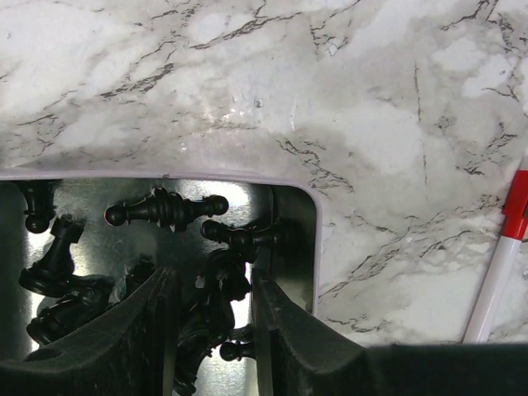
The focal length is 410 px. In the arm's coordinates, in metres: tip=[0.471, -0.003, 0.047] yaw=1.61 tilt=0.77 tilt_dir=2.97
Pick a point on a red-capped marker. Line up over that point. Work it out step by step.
Red-capped marker: pixel (525, 202)
Going straight down, the gripper lands at: (206, 264)
Gap right in the picture ≈ 0.155 m
Gap up in the picture ≈ 0.023 m
Picture right, in the arm's axes = (cos(yaw), sin(yaw)) = (cos(1.61), sin(1.61)) = (-0.039, 0.999)
Picture up, in the arm's axes = (-sin(yaw), cos(yaw)) = (-0.999, -0.039)
Move = gap right × picture right + gap up × picture up = 0.155 × (-0.039, 0.999) + 0.023 × (-0.999, -0.039) = (-0.029, 0.154) m
Target = tip + move = (0.471, -0.003) + (-0.029, 0.154) = (0.442, 0.151) m
Length of the move = √((-0.029)² + 0.154²) = 0.157 m
Lined up to begin with (within 0.02 m)? 0.157 ≥ 0.02, so no
